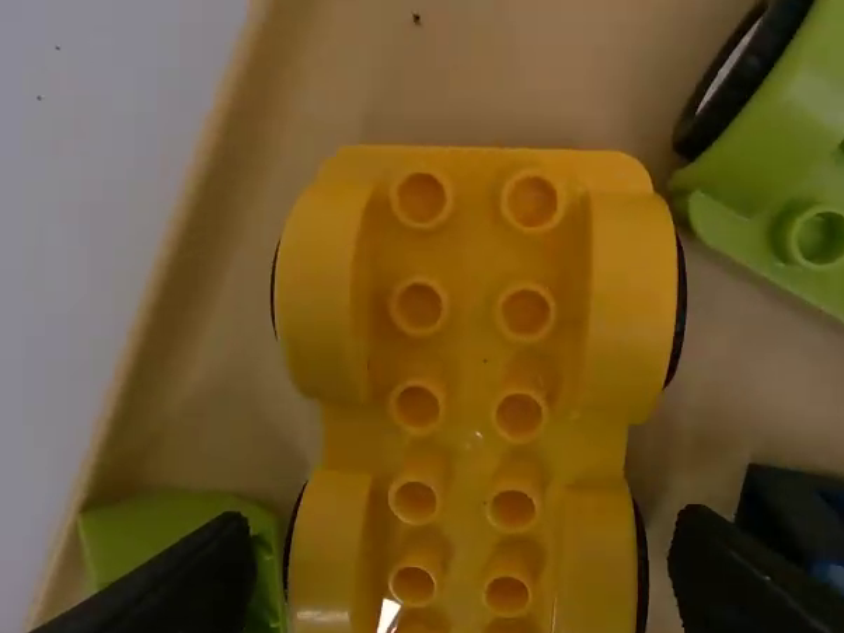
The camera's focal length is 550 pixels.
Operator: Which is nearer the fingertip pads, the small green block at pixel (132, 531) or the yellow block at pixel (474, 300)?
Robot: The yellow block
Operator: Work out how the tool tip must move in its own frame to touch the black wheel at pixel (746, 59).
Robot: 0.039 m right / 0.075 m up / 0.015 m forward
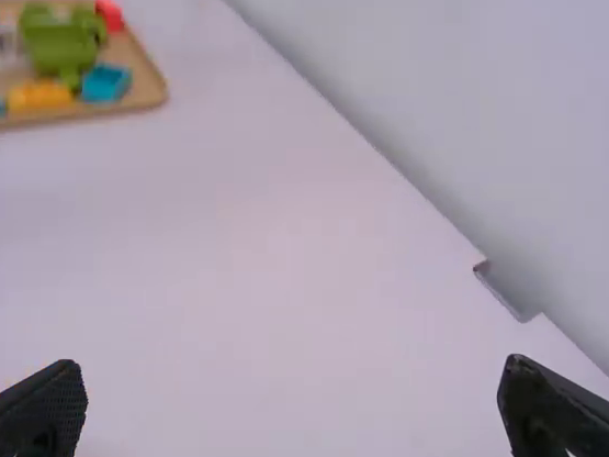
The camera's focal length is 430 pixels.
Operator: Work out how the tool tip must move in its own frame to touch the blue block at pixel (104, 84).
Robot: 0.192 m left / 0.009 m up / 0.391 m forward
